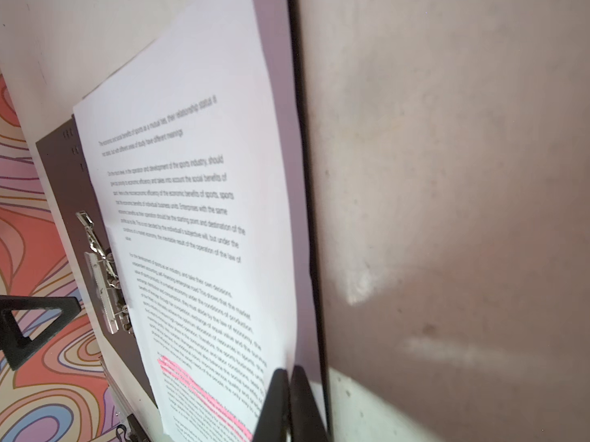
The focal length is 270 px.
* **the point at (77, 424) depth (from camera):** 0.609 metres
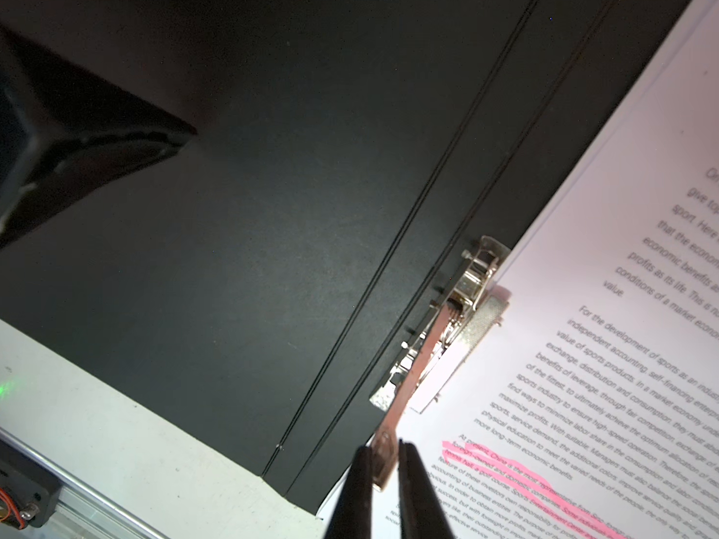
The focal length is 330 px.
* **the point at (331, 293) depth (from camera):** 0.156 metres
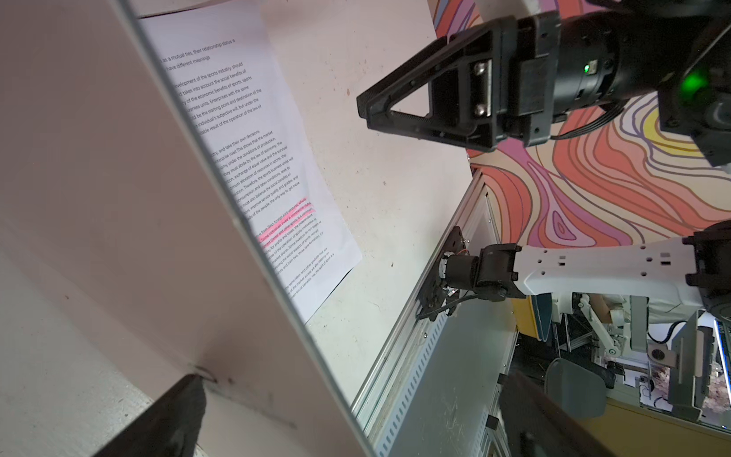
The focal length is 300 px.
* **the point at (422, 445) depth (from camera):** 0.550 metres
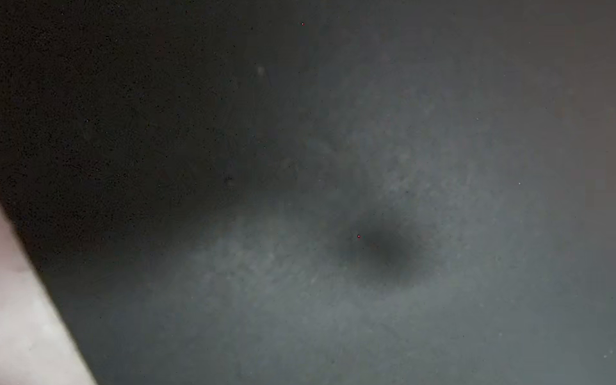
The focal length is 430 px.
* **the point at (297, 143) depth (from camera):** 0.074 metres
